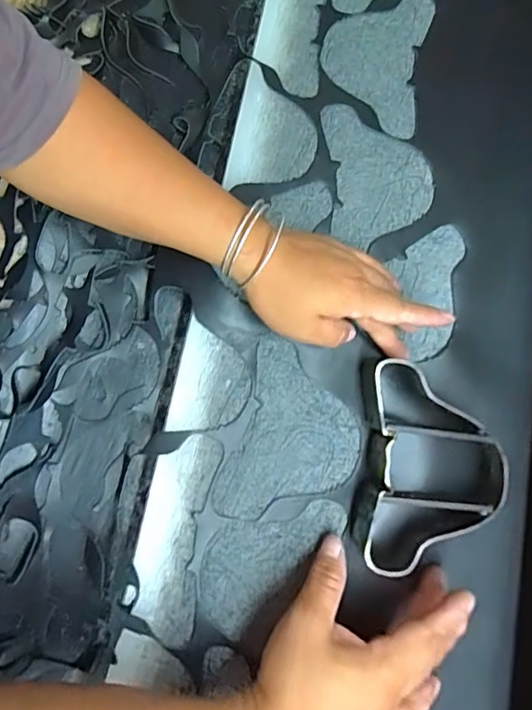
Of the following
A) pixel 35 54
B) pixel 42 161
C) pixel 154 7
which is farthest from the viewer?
pixel 154 7

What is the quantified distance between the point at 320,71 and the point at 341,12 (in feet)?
0.20

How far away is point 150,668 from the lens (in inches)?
15.98

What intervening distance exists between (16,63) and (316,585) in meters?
0.39

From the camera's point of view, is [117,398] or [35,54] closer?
[35,54]

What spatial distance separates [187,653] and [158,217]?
0.31 metres

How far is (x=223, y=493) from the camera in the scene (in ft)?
1.34

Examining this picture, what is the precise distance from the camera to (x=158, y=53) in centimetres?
40.0

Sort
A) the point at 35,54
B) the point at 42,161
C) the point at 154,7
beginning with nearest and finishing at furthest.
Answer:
the point at 35,54
the point at 42,161
the point at 154,7

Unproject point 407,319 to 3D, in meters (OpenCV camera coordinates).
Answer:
(0.095, -0.031, 0.375)

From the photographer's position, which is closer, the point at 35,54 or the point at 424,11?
the point at 35,54

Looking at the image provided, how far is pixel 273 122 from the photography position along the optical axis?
40.1 centimetres

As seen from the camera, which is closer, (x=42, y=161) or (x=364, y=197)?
(x=42, y=161)

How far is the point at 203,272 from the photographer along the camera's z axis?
1.299 feet

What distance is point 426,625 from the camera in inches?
15.00

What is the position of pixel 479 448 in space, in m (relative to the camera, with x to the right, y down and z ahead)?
(0.153, 0.059, 0.434)

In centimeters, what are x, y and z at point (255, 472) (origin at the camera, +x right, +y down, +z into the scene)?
(-1.3, 8.1, 41.3)

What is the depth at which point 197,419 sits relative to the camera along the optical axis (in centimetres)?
40.2

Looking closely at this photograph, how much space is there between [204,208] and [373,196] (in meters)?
0.16

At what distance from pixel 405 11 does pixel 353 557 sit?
17.91 inches

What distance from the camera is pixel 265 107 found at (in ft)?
1.31

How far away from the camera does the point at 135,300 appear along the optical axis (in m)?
0.42

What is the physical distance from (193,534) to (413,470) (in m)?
0.17
